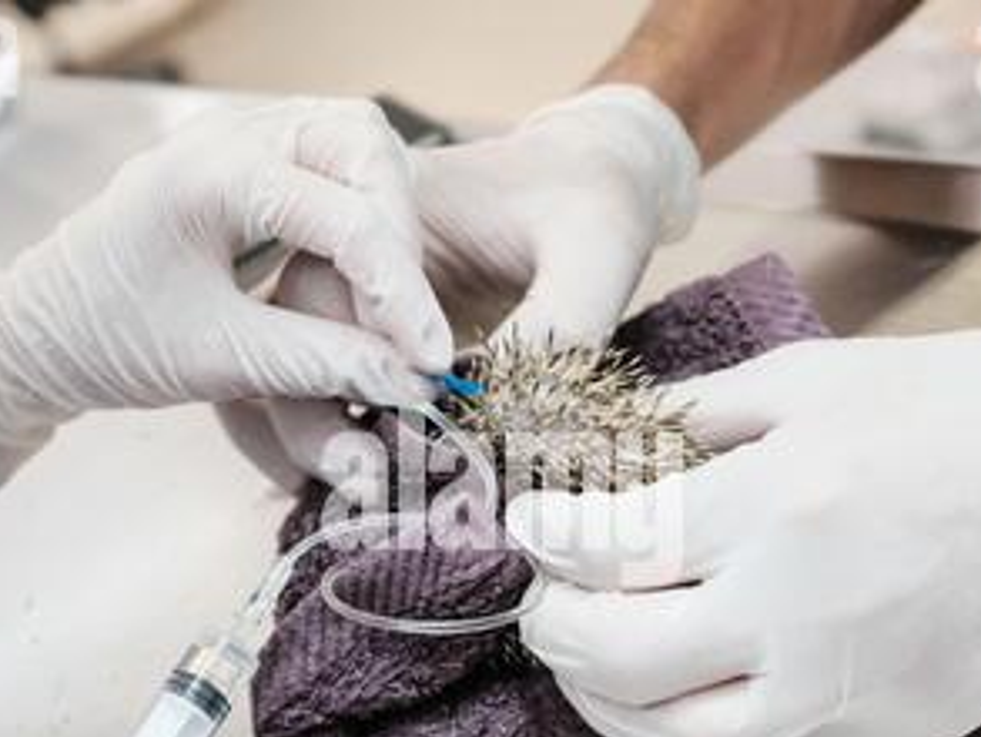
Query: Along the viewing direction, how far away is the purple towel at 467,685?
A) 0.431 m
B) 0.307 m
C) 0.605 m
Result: C
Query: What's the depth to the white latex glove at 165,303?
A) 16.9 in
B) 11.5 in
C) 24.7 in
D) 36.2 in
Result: C
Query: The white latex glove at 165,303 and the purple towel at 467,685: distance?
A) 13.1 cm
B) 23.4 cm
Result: A
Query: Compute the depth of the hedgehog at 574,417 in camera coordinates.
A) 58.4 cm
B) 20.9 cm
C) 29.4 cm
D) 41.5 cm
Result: A
